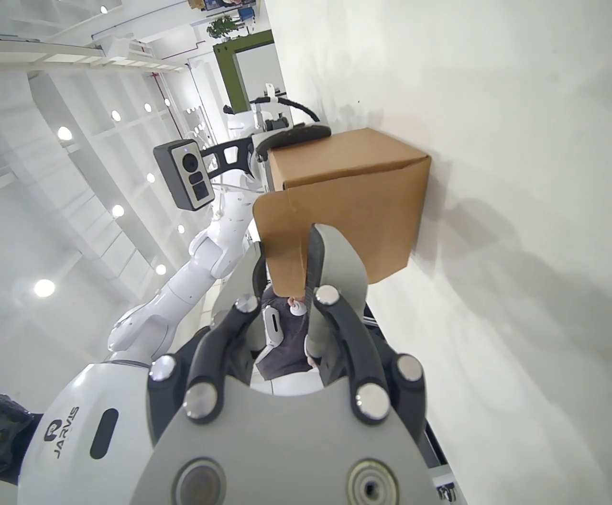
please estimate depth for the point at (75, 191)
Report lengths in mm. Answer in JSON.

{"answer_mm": 3902}

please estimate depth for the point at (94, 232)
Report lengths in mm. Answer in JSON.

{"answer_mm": 4079}

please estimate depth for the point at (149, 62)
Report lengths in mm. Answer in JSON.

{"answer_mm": 5331}

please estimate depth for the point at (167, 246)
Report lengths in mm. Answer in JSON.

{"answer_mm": 5545}

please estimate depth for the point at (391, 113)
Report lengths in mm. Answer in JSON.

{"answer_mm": 138}

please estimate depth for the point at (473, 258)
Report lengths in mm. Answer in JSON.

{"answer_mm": 102}

